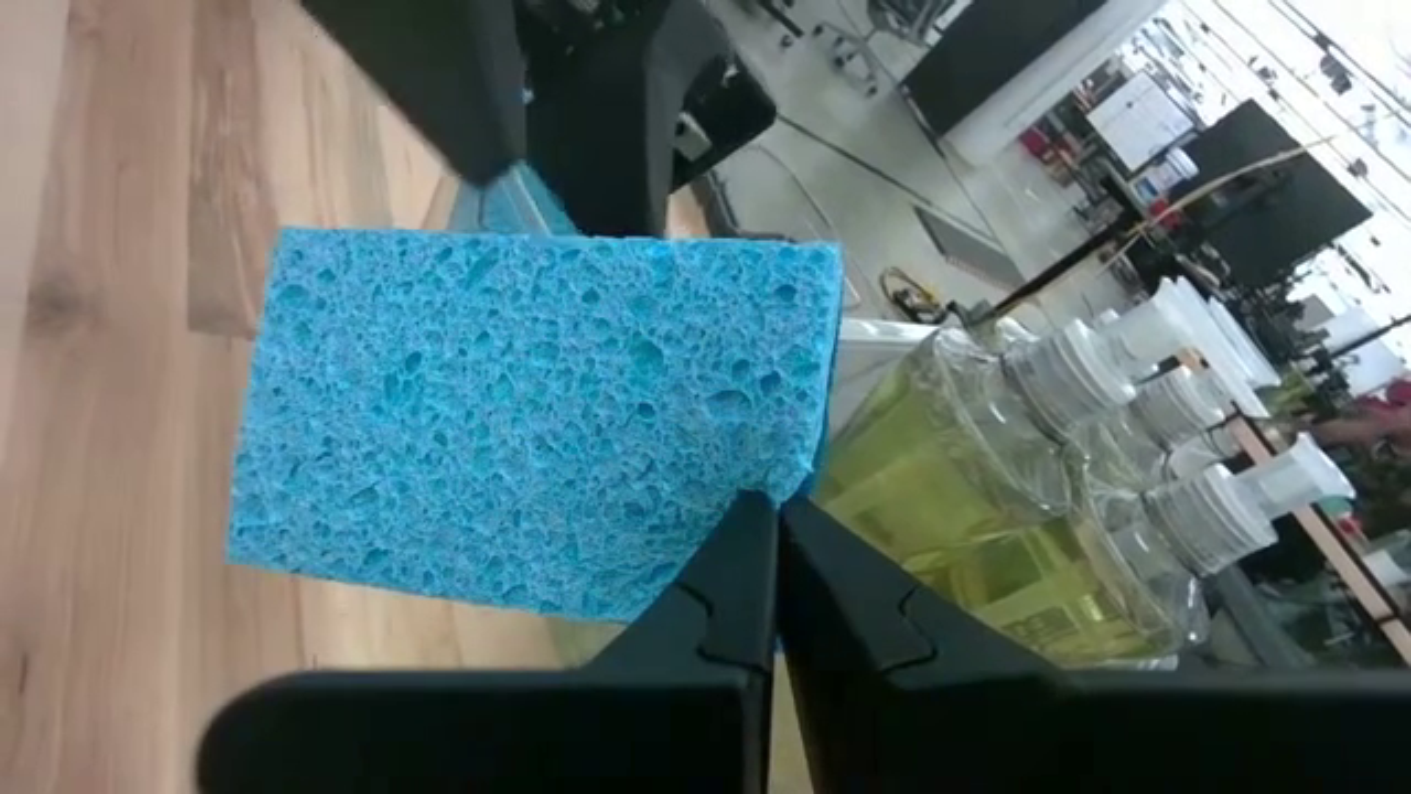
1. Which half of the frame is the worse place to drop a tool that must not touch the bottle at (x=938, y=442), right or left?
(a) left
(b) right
b
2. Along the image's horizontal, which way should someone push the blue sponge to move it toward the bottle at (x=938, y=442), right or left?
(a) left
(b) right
b
